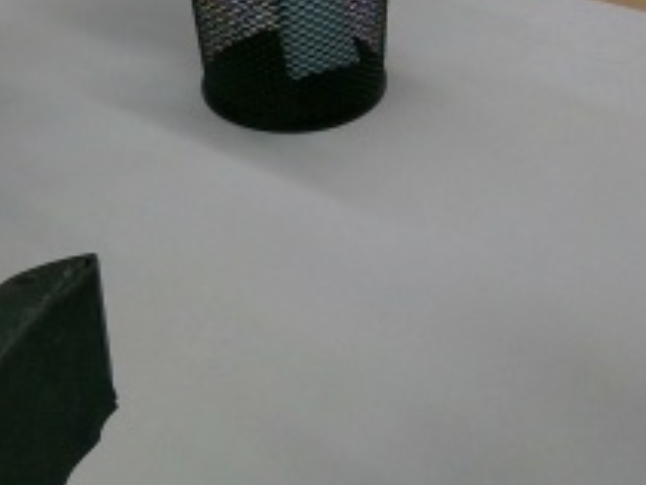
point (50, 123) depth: 284 mm.
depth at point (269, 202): 241 mm.
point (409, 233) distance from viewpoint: 227 mm.
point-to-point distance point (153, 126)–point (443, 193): 125 mm.
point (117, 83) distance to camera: 307 mm.
